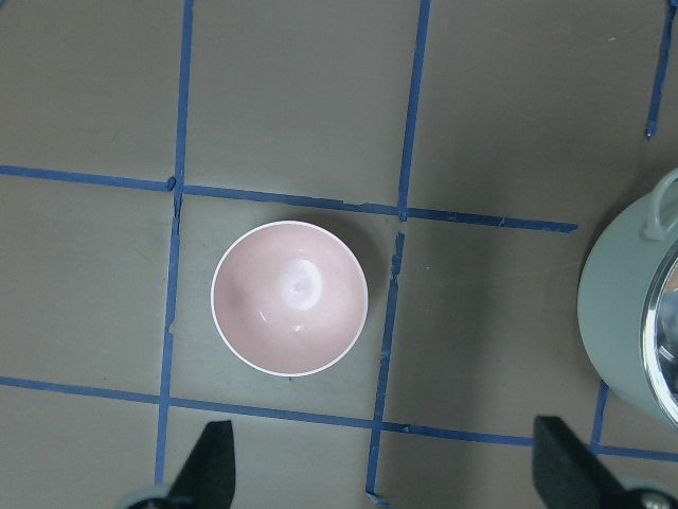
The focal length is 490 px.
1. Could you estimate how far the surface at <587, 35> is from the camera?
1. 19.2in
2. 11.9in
1. 19.2in
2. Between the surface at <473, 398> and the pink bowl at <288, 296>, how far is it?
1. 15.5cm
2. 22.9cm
2. 22.9cm
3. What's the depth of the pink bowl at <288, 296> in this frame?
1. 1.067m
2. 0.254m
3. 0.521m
3. 0.521m
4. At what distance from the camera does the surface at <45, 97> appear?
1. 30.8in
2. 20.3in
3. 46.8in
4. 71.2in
2. 20.3in
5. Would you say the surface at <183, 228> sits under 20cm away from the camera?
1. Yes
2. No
2. No
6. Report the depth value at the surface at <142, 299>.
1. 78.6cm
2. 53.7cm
2. 53.7cm
